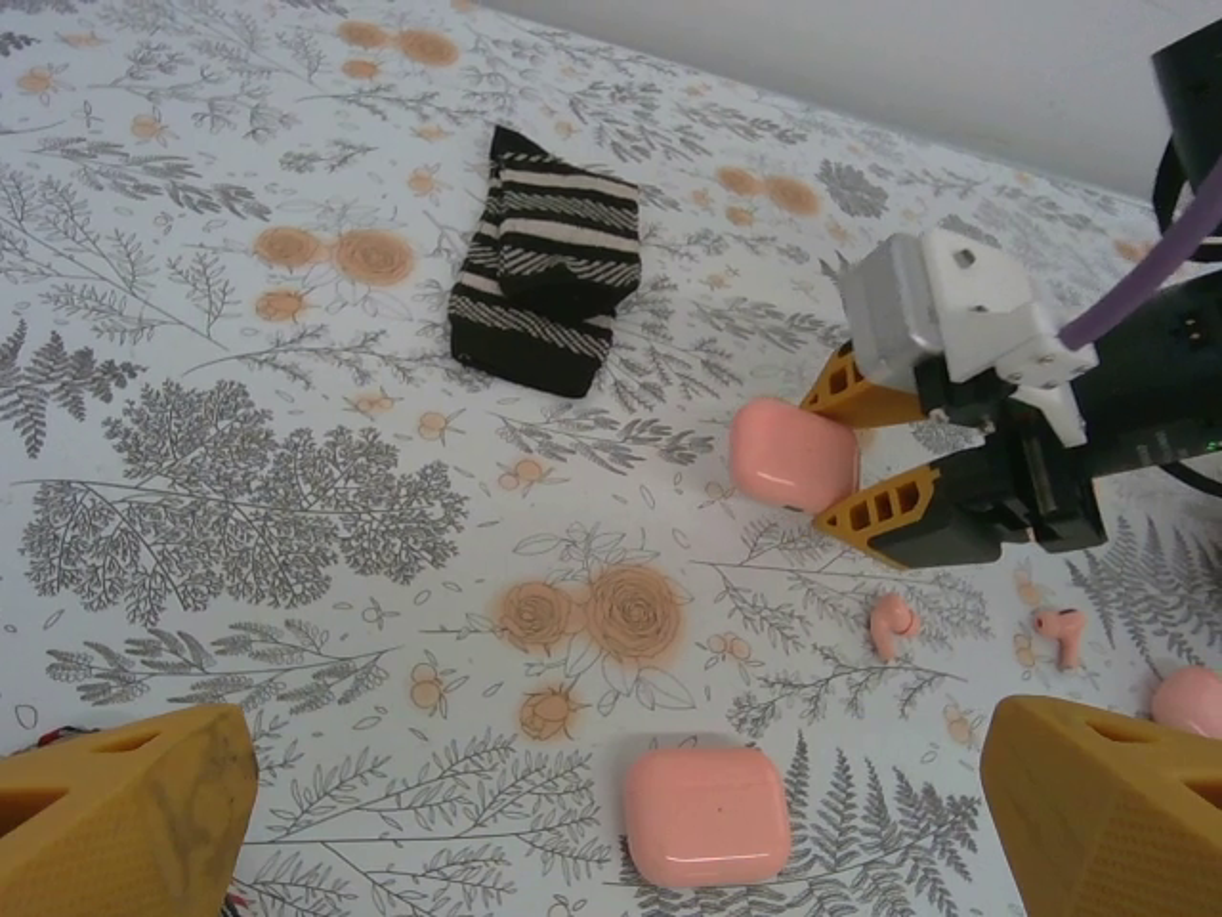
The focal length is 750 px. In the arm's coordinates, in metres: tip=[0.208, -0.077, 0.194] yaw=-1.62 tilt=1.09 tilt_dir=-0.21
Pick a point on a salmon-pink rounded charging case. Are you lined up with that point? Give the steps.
Salmon-pink rounded charging case: at (707, 812)
Spot straight below the gripper: (450, 897)
Offset right in the image: about 0.084 m
Offset up in the image: about 0.025 m
Image right, in the arm's axes = (cos(yaw), sin(yaw)) = (cos(-1.62), sin(-1.62)) = (-0.049, -0.999)
Image up, in the arm's axes = (-sin(yaw), cos(yaw)) = (0.999, -0.049)
Move = offset right * image right + offset up * image up = 0.084 * (-0.049, -0.999) + 0.025 * (0.999, -0.049) = (0.021, -0.085) m
Goal = tip + move = (0.208, -0.077) + (0.021, -0.085) = (0.229, -0.162) m
Distance to move = sqrt(0.021^2 + (-0.085)^2) = 0.088 m
Lined up (within 0.02 m)? 0.088 >= 0.02, so no
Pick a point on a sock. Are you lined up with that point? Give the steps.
Sock: at (569, 237)
Spot straight below the gripper: (450, 897)
Offset right in the image: about 0.027 m
Offset up in the image: about 0.311 m
Image right, in the arm's axes = (cos(yaw), sin(yaw)) = (cos(-1.62), sin(-1.62)) = (-0.049, -0.999)
Image up, in the arm's axes = (-sin(yaw), cos(yaw)) = (0.999, -0.049)
Move = offset right * image right + offset up * image up = 0.027 * (-0.049, -0.999) + 0.311 * (0.999, -0.049) = (0.309, -0.042) m
Goal = tip + move = (0.208, -0.077) + (0.309, -0.042) = (0.517, -0.119) m
Distance to move = sqrt(0.309^2 + (-0.042)^2) = 0.312 m
Lined up (within 0.02 m)? 0.312 >= 0.02, so no
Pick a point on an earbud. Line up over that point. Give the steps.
Earbud: at (892, 619)
Spot straight below the gripper: (450, 897)
Offset right in the image: about 0.184 m
Offset up in the image: about 0.111 m
Image right, in the arm's axes = (cos(yaw), sin(yaw)) = (cos(-1.62), sin(-1.62)) = (-0.049, -0.999)
Image up, in the arm's axes = (-sin(yaw), cos(yaw)) = (0.999, -0.049)
Move = offset right * image right + offset up * image up = 0.184 * (-0.049, -0.999) + 0.111 * (0.999, -0.049) = (0.102, -0.189) m
Goal = tip + move = (0.208, -0.077) + (0.102, -0.189) = (0.310, -0.266) m
Distance to move = sqrt(0.102^2 + (-0.189)^2) = 0.215 m
Lined up before the move (within 0.02 m)? 0.215 >= 0.02, so no
